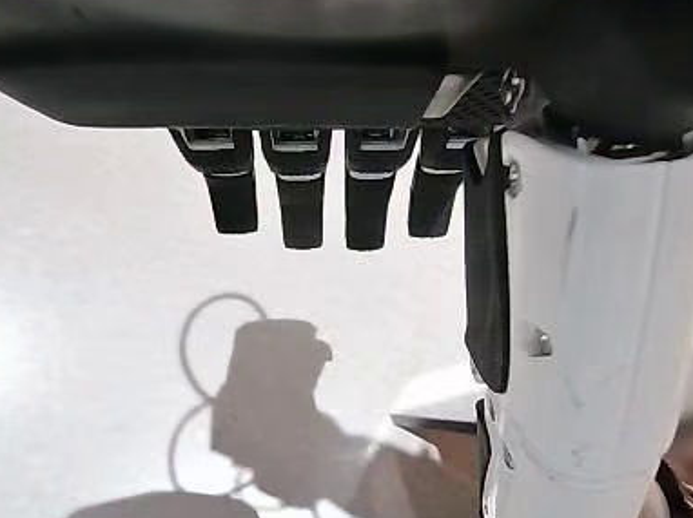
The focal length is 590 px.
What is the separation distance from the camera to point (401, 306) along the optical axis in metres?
0.632

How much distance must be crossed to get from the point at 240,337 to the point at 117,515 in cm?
19.4

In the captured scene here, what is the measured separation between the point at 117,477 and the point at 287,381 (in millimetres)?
178

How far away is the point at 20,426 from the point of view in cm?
53.3

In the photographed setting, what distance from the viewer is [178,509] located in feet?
1.716

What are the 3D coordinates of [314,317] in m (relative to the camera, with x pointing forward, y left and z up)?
(0.614, 0.034, -0.063)

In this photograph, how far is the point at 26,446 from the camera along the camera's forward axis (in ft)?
1.727

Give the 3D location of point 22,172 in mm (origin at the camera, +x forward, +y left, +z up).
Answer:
(636, 349, 92)

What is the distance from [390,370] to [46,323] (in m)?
0.346

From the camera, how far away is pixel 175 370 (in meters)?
0.572

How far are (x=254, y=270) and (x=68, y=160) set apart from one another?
0.241 m

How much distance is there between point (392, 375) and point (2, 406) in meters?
0.372

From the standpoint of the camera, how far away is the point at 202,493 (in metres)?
0.531

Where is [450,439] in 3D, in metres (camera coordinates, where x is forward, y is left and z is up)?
(0.582, -0.104, -0.181)

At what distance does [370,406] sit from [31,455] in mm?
317

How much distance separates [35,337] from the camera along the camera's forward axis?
56.6 centimetres

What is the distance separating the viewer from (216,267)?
2.042 feet

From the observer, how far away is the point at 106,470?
52.7cm
